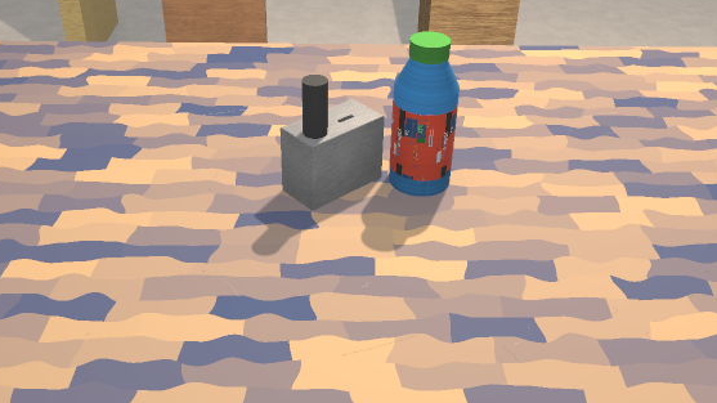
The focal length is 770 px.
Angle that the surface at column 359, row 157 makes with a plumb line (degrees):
0
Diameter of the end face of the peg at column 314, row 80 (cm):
1.9
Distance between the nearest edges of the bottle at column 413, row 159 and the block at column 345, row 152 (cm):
0.6
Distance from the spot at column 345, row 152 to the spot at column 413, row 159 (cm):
5.3
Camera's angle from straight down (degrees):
55
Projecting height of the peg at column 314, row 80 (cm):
4.4
